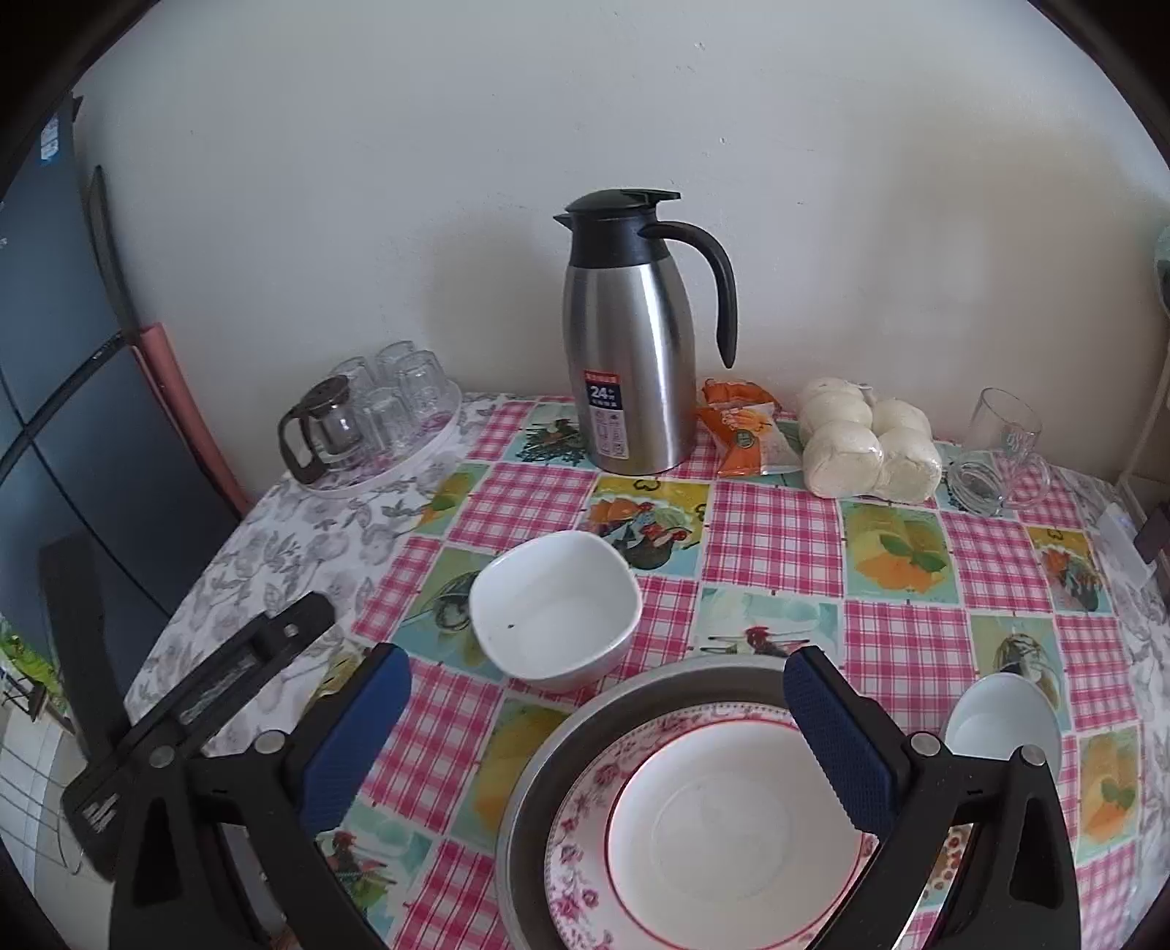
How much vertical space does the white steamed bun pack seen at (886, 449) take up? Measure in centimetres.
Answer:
7.4 centimetres
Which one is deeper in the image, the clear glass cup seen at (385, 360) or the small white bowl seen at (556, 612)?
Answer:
The clear glass cup
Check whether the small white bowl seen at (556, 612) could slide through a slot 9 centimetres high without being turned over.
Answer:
Yes
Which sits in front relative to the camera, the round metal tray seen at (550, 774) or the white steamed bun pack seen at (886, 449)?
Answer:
The round metal tray
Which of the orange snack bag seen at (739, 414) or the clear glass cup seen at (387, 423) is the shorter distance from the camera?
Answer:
The orange snack bag
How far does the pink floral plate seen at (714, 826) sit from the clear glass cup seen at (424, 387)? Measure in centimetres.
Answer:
57.0 centimetres
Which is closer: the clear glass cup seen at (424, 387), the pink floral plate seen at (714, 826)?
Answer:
The pink floral plate
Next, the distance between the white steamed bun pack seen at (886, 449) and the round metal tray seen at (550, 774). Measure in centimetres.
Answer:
37.8 centimetres
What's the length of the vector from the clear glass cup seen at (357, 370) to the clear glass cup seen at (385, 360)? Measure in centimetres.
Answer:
5.1 centimetres
